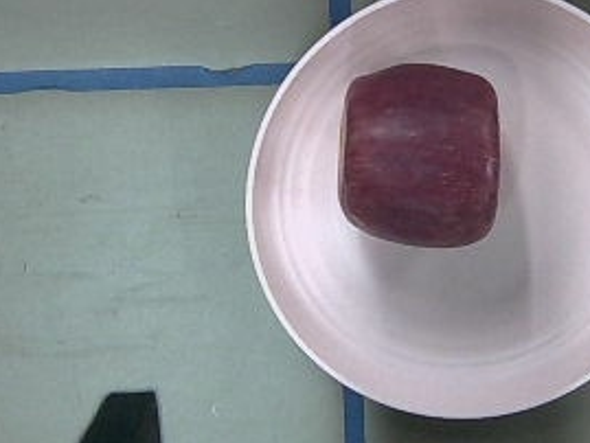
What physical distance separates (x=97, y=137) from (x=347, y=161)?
0.443 feet

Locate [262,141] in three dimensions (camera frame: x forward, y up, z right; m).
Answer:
(0.444, 0.035, -0.014)

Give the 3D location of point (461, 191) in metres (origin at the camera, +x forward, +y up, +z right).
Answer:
(0.389, 0.011, 0.064)

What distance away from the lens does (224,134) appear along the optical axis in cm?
47.4

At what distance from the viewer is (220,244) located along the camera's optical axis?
48.5 centimetres

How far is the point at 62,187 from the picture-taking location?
48.2 centimetres

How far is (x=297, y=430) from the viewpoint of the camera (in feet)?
1.653

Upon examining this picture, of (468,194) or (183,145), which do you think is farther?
(183,145)

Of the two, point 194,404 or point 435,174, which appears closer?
point 435,174

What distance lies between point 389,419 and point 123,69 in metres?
0.208

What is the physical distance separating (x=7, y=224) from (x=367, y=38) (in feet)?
0.614

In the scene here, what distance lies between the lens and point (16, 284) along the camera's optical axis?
493 mm

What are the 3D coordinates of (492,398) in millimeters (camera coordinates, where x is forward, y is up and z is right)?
(473, -82, 91)

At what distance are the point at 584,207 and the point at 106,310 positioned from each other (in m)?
0.229

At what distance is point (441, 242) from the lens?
412 mm

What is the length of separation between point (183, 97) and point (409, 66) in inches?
4.48

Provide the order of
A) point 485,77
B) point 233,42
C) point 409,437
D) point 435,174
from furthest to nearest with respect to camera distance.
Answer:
point 409,437, point 233,42, point 485,77, point 435,174

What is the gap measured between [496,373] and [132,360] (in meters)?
0.172

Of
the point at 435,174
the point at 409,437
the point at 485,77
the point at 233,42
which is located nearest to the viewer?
the point at 435,174

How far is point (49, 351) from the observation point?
0.500 metres

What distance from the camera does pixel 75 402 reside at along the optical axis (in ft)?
1.656

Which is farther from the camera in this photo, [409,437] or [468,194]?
[409,437]

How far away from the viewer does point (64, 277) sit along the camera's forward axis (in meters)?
0.491
